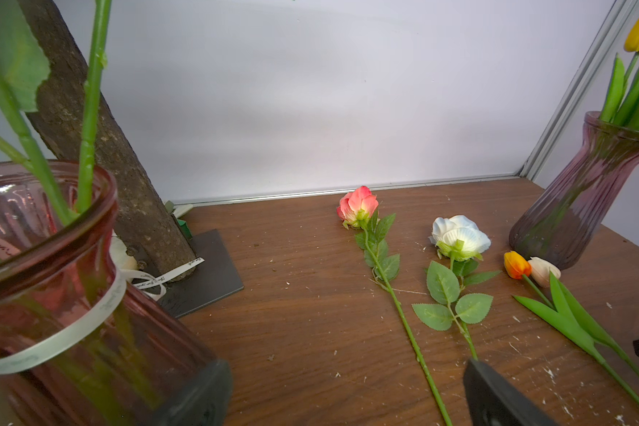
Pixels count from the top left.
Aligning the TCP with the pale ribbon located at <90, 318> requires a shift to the left.
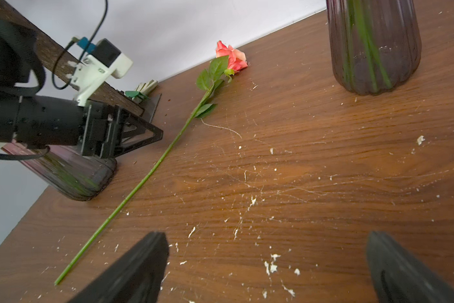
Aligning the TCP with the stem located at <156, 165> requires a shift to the left.
